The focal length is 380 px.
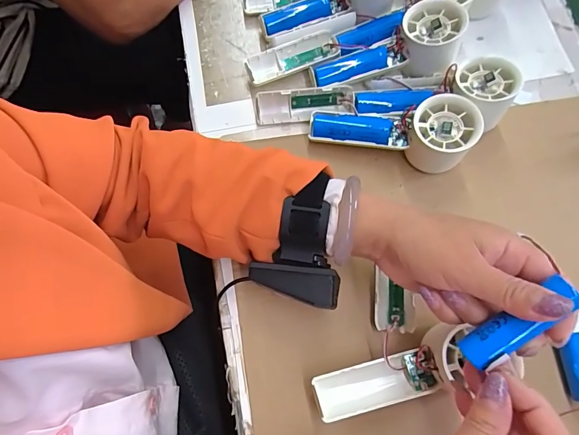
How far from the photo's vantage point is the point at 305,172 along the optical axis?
0.288m

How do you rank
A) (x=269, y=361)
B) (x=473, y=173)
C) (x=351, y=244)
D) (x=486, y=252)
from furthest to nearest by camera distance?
(x=473, y=173), (x=269, y=361), (x=351, y=244), (x=486, y=252)

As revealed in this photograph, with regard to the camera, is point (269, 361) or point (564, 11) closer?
point (269, 361)

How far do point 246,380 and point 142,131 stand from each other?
225 mm

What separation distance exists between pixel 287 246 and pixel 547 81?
356 mm

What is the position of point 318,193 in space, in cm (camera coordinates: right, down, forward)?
(2.1, -1.8, 28.5)

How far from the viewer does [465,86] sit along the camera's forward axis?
37.0 centimetres

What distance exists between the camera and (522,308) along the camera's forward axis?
8.92 inches

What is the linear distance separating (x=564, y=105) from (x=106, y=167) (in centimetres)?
45.7

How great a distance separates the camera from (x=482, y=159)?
395 mm

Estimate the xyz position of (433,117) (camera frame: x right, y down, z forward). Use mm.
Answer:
(130, -91, 356)

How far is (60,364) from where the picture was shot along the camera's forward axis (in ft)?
0.690

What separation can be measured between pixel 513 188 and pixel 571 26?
21.7 cm

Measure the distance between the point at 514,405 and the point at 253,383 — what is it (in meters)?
0.188

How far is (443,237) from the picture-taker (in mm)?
251

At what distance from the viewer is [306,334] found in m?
0.340

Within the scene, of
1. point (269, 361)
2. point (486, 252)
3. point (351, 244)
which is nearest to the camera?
point (486, 252)

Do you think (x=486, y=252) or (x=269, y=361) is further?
(x=269, y=361)

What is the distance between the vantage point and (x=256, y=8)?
1.406 ft

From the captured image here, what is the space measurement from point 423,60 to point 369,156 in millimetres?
108

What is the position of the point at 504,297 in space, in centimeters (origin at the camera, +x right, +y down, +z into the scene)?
(12.6, 4.7, 23.2)

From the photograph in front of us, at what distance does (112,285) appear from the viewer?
247 mm

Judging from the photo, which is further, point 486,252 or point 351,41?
point 351,41
